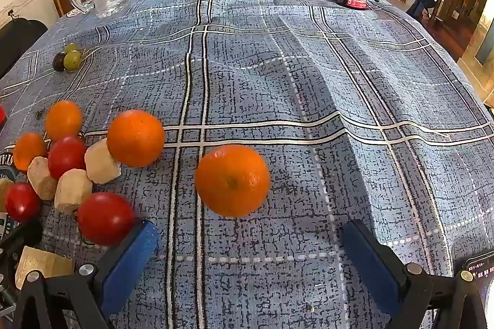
* **the orange at x=231, y=177 est. width (metres):** 0.035
* **the orange at x=231, y=177 depth from viewpoint (metres):** 0.097
